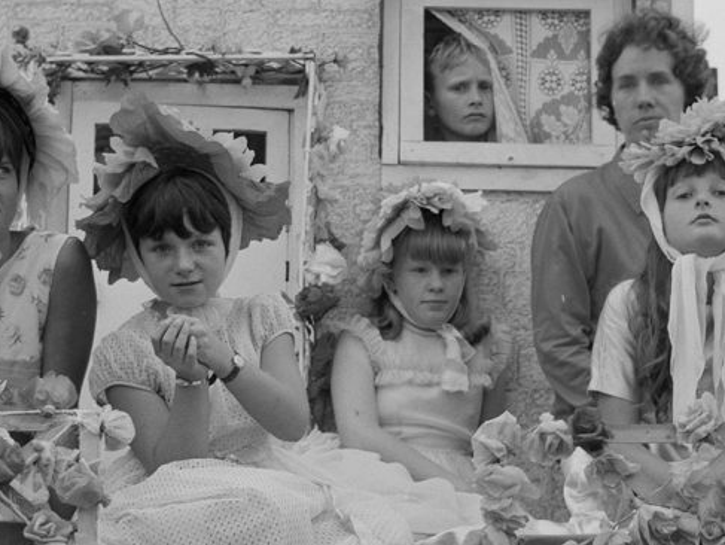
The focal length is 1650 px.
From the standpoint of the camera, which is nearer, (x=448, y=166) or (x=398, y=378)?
(x=398, y=378)

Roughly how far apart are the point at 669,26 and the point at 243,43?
1.62 m

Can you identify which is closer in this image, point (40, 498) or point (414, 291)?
point (40, 498)

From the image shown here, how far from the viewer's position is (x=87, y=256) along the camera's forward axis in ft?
13.9

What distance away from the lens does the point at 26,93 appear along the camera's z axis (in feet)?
13.9

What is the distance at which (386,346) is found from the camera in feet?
16.7

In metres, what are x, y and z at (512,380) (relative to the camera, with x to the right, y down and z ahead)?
(0.50, 0.36, 5.55)

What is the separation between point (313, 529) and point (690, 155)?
1428 mm

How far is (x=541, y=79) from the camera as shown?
617 centimetres

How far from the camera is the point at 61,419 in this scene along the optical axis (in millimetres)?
3086

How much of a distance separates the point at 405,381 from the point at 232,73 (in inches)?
63.9

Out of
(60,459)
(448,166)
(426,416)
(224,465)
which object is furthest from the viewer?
(448,166)

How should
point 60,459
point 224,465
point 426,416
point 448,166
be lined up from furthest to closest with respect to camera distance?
1. point 448,166
2. point 426,416
3. point 224,465
4. point 60,459

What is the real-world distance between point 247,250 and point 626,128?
4.98 feet

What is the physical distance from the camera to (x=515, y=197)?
19.9 feet

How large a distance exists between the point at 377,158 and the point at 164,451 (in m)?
2.35

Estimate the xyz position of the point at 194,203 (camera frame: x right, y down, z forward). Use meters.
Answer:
(-0.43, -0.18, 4.22)

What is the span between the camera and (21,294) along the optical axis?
164 inches

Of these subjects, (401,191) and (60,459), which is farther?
(401,191)

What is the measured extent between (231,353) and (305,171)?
2.22 meters

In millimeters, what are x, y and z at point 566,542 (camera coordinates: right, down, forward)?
(391, 519, 3186)

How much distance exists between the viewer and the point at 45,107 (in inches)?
167

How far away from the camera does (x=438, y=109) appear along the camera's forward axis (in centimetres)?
615
